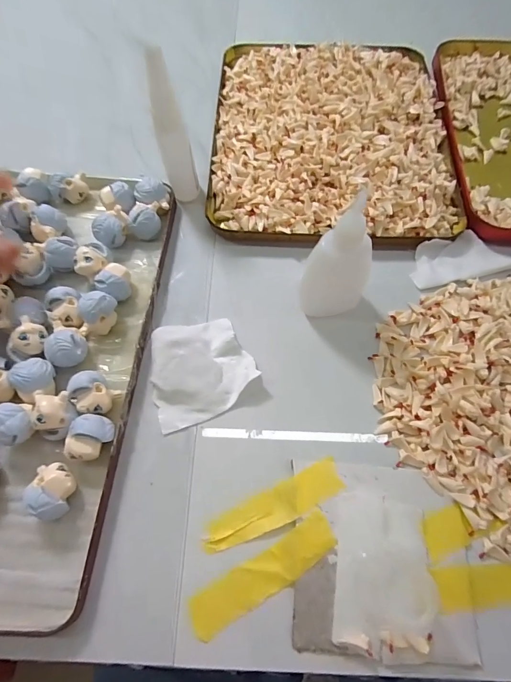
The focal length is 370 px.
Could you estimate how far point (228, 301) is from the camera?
0.883ft

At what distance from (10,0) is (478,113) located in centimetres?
55.2

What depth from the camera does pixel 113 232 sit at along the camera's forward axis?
0.27 m

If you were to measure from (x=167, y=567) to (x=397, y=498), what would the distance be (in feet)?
0.44

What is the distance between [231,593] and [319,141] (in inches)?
12.77

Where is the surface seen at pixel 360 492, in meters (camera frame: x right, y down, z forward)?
(0.060, 0.087, 0.211)

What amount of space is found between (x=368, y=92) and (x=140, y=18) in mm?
290

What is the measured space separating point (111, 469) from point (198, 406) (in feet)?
0.20

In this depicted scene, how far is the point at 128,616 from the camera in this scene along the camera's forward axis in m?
0.19

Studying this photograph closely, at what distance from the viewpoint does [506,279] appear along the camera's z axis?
27.0cm

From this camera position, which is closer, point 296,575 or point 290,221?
point 296,575

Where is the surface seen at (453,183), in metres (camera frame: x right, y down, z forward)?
(0.159, -0.127, 0.296)

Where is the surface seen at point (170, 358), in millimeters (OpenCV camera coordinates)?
(-54, 11, 234)

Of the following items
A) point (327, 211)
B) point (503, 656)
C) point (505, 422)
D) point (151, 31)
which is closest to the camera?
point (503, 656)

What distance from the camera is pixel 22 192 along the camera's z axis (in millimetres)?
283

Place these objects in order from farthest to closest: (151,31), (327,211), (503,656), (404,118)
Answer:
(151,31) → (404,118) → (327,211) → (503,656)

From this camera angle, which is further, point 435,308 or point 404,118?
point 404,118

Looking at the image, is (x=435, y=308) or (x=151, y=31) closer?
(x=435, y=308)

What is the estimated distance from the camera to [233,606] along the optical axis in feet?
0.63

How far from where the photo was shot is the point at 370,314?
0.862ft

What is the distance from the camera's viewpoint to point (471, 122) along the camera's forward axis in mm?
339

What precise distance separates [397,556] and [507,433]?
10.1 centimetres

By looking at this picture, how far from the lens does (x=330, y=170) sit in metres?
0.30
